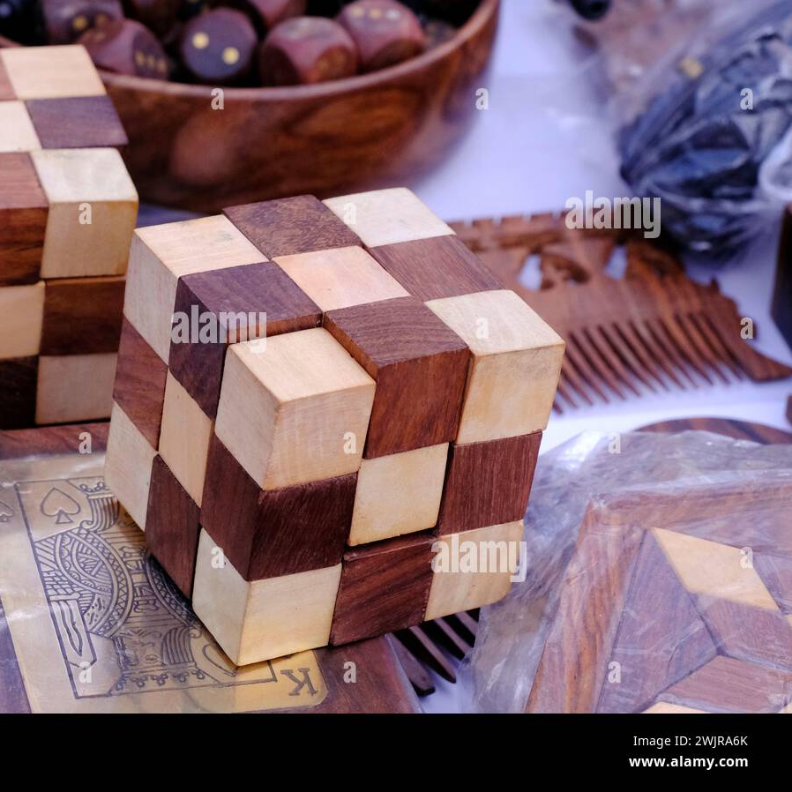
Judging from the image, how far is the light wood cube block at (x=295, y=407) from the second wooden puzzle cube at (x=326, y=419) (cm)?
0.7
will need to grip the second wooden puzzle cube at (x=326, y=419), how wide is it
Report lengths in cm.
7.2
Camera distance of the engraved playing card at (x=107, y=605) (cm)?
35.6
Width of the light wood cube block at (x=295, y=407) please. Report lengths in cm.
2.4
